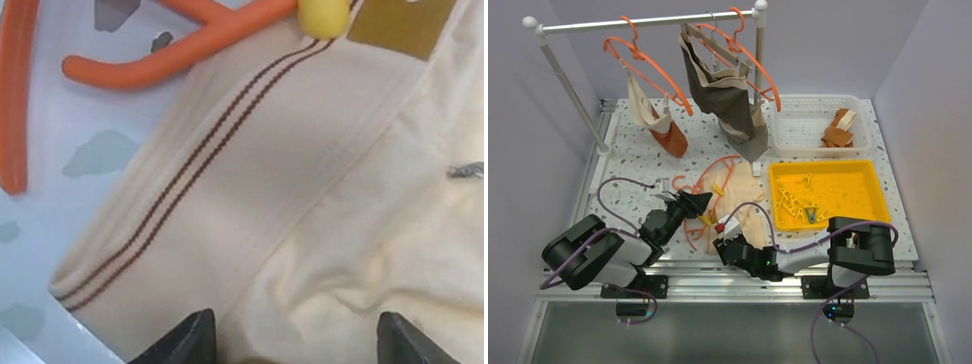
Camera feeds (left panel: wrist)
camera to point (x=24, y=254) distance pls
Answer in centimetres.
17.0
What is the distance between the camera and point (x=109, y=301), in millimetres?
161
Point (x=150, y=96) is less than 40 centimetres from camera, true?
yes
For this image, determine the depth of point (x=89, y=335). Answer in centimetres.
16.2
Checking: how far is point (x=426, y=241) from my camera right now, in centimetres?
14.8
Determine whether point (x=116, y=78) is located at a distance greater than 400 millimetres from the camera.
no
